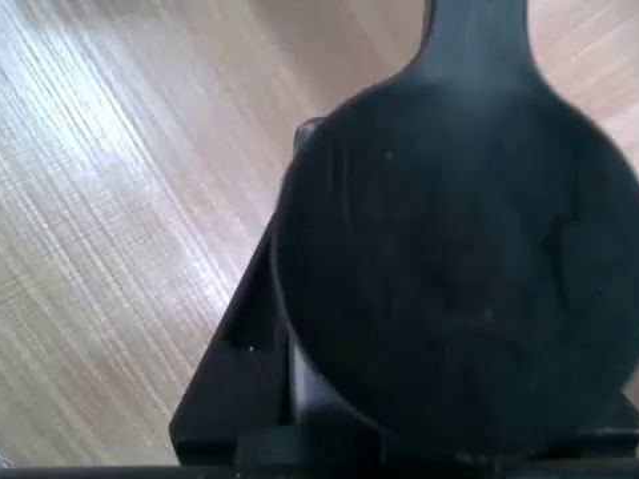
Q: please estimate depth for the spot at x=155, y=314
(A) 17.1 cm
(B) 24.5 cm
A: (B)
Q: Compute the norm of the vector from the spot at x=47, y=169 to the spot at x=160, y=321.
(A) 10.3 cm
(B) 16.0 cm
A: (A)
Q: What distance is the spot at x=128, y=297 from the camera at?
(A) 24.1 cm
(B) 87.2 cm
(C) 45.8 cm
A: (A)
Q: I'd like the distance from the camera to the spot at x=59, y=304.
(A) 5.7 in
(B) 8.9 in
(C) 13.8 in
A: (B)
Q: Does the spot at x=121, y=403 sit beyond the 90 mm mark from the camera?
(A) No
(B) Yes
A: (B)
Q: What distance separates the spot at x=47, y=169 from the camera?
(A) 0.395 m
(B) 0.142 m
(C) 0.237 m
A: (C)
